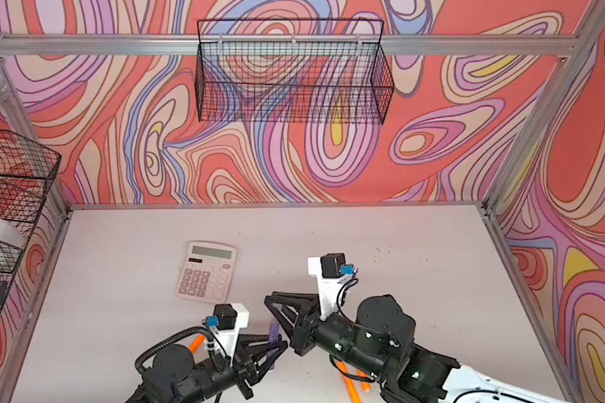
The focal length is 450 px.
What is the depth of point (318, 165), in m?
1.194
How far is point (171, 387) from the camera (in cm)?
61.8
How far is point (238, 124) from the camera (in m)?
1.098
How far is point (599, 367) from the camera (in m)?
0.886
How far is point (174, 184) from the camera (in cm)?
122.3
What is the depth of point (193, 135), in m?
1.114
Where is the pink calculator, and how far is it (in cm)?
(205, 274), 106.3 cm
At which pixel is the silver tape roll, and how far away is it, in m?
(2, 231), 0.746 m
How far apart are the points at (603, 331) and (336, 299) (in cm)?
60.6
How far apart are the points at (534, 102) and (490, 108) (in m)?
0.096
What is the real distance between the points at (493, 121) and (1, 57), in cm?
111.8
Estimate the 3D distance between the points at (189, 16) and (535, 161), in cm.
88.4
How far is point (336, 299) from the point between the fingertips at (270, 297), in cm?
11.2
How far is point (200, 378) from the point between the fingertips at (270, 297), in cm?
16.3
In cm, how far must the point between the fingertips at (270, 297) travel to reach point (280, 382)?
27.9
